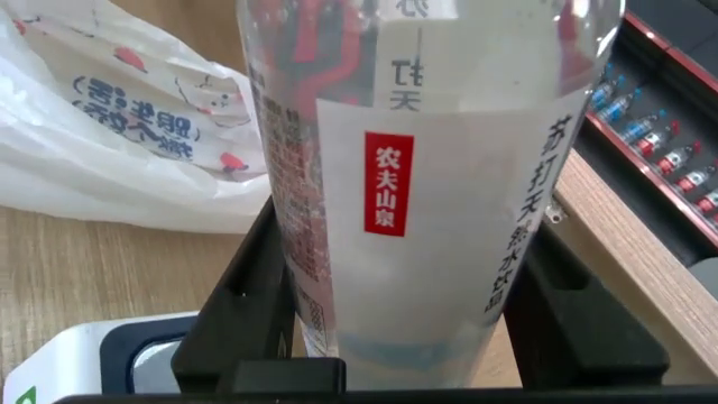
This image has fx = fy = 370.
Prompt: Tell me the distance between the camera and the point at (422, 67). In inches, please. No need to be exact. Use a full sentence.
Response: The range from the camera to the point at (422, 67) is 2 inches.

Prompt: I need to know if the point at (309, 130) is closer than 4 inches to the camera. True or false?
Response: True.

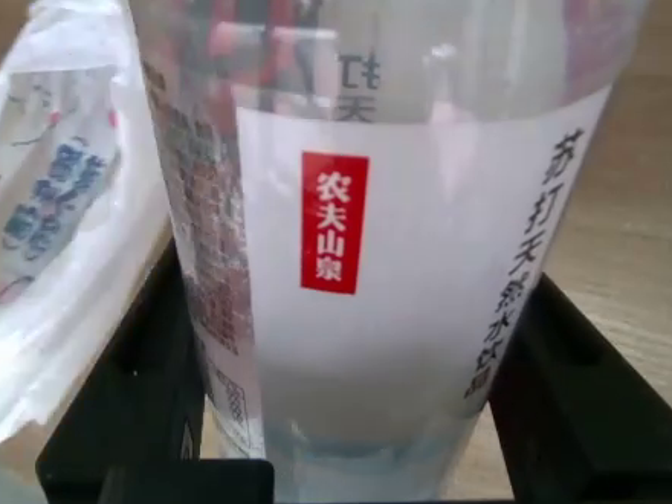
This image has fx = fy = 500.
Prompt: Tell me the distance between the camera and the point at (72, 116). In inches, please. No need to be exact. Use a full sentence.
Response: The range from the camera to the point at (72, 116) is 16 inches.

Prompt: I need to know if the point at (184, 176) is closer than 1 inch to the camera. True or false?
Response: False.

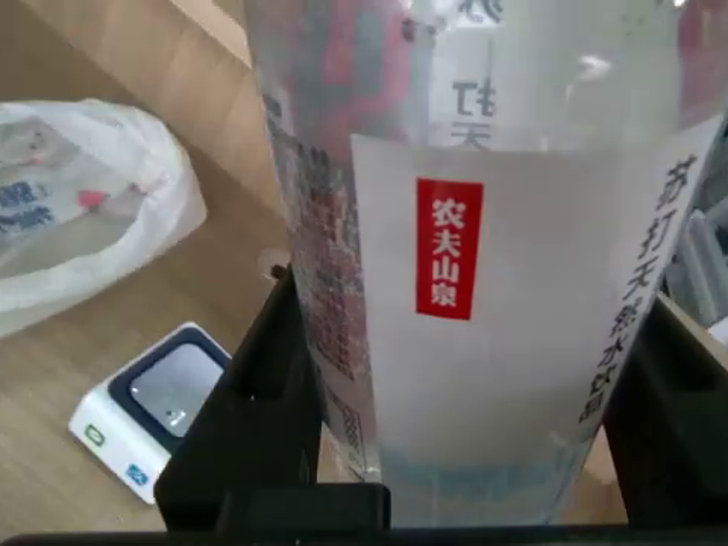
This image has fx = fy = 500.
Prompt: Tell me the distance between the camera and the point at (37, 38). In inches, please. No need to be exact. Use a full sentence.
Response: The range from the camera to the point at (37, 38) is 27 inches.

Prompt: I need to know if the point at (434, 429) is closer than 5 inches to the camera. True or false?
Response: True.

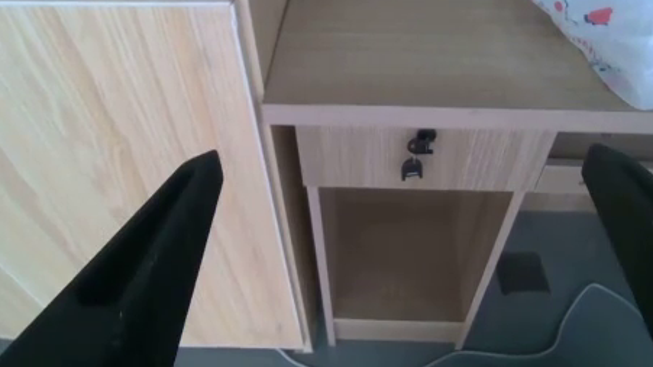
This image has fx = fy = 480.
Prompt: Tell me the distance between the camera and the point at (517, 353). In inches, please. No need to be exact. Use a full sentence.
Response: The range from the camera to the point at (517, 353) is 40 inches.

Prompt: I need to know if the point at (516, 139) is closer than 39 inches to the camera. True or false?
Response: True.

